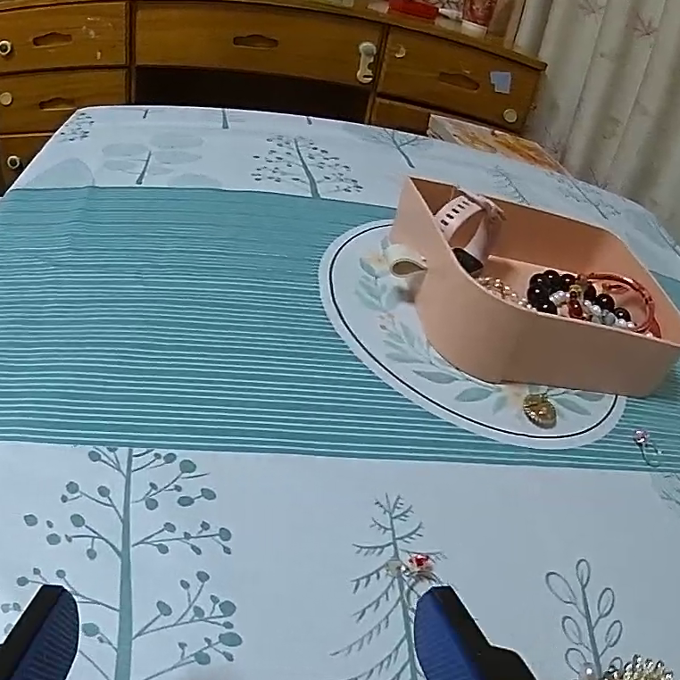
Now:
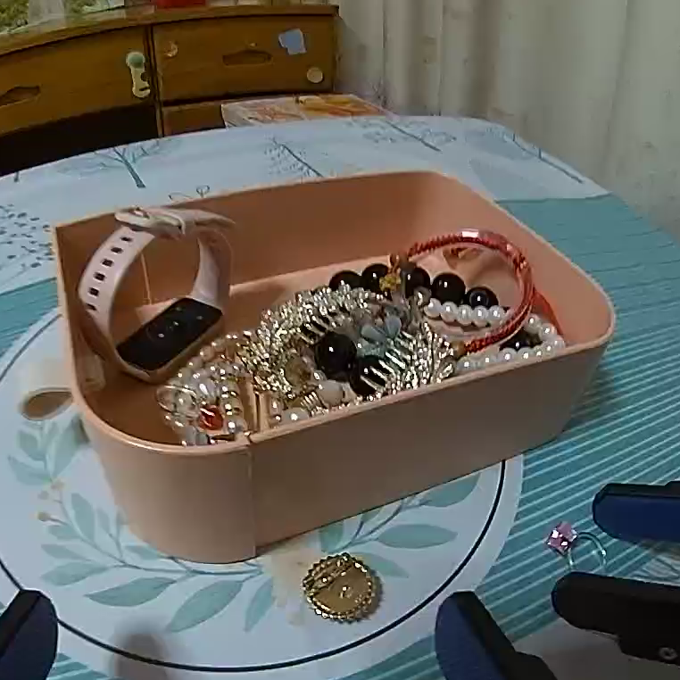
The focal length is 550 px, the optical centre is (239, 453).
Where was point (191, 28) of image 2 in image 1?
[420, 39]
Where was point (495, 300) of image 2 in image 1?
[629, 318]
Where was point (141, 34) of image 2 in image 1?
[378, 30]
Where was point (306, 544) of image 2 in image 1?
[522, 388]
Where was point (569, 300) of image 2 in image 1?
[671, 327]
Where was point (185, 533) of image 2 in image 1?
[475, 355]
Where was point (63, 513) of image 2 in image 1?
[395, 329]
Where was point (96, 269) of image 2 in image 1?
[448, 211]
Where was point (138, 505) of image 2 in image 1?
[461, 330]
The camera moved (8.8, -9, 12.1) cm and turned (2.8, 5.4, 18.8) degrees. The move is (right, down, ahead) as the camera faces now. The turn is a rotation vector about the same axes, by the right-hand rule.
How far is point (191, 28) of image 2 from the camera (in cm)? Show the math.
In image 1: (420, 39)
Lens distortion: too large to triangulate
Depth by eye ~ 73.9 cm
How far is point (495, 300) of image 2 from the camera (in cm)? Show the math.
In image 1: (629, 318)
Lens distortion: too large to triangulate
Depth by eye ~ 20.1 cm
